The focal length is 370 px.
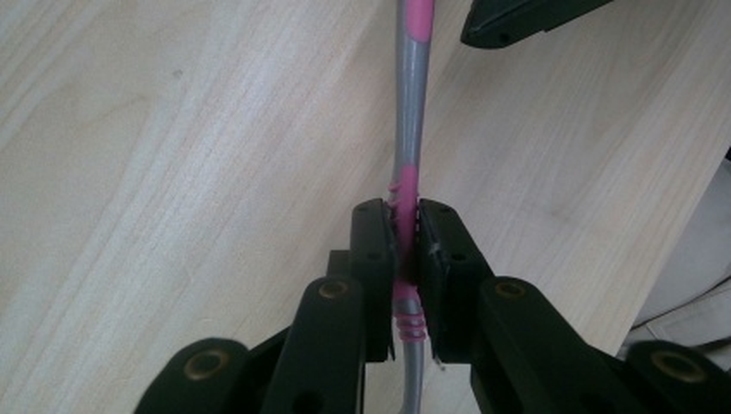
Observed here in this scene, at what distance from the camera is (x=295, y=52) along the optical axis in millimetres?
144

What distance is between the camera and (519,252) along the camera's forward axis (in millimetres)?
169

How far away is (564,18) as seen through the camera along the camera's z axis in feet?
0.321

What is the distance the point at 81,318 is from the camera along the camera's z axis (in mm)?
134

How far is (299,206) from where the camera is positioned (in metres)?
0.148

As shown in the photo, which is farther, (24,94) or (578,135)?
(578,135)

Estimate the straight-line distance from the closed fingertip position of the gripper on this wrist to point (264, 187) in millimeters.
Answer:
60

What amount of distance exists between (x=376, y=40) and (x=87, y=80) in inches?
4.22

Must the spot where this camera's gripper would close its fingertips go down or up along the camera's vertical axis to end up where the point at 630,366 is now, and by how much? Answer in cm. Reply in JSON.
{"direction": "down", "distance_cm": 1.7}

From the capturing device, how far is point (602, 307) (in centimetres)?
18.0

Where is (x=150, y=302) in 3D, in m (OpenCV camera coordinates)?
(-0.079, 0.036, 0.138)

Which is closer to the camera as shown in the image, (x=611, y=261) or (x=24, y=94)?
(x=24, y=94)

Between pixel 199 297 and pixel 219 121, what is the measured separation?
0.220 ft

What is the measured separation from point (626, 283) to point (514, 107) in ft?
0.344

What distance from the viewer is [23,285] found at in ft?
0.427

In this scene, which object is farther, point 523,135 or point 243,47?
point 523,135

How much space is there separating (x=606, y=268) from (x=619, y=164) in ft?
0.166

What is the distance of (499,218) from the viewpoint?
16.6 centimetres

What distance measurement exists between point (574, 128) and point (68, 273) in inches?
8.53

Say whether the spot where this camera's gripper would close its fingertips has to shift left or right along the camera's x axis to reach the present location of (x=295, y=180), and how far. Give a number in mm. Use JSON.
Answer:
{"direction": "left", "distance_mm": 37}

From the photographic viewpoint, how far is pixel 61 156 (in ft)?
0.427

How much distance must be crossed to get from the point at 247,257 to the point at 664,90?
212 millimetres

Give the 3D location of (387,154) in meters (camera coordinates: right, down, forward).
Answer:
(0.010, -0.021, 0.154)

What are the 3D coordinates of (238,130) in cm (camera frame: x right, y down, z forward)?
(-4.7, -2.9, 14.1)

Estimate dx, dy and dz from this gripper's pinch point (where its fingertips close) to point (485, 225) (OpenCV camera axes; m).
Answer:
(0.043, 0.002, 0.053)
